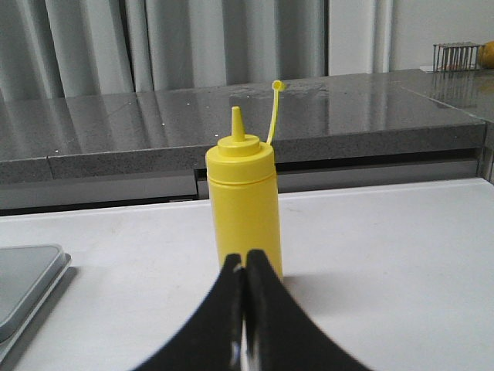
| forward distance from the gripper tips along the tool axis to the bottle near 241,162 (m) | 0.196 |
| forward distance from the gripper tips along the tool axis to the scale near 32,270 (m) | 0.262 |
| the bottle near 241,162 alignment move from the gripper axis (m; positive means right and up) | (-0.007, -0.027) |
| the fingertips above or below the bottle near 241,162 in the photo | below |
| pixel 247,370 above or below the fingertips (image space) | below |
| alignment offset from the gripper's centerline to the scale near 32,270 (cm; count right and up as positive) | (-24.0, -17.5) |
